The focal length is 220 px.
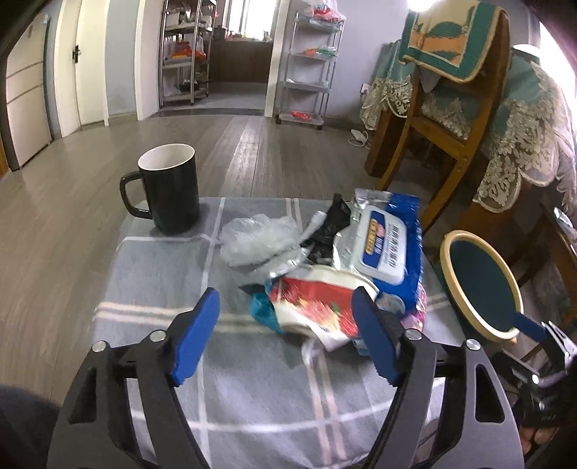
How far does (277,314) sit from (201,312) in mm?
94

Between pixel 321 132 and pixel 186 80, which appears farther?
pixel 186 80

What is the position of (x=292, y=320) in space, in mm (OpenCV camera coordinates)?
(5, 64, 161)

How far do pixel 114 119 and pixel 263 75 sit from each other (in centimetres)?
220.5

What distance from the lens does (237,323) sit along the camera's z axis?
230mm

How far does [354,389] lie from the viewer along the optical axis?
0.187 metres

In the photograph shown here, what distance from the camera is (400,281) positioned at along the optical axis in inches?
8.07

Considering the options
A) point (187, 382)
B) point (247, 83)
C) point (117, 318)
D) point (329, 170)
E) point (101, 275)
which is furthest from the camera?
point (247, 83)

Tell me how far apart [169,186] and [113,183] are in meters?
0.852

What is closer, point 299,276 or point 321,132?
point 299,276

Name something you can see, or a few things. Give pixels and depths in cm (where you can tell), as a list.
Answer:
- clear plastic bag [256,238]
- red-flowered wrapper [317,306]: 18.2 cm
- black mug [170,187]: 24.8 cm

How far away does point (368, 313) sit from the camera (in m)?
0.091

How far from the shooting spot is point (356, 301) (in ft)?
0.346

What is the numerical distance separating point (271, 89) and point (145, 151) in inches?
39.86

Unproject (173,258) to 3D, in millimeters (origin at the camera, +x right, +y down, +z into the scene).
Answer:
(-154, 30, 275)

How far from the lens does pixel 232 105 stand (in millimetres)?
1763

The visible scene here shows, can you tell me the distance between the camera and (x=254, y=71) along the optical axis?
2.589 m

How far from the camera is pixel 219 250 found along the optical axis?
300 millimetres
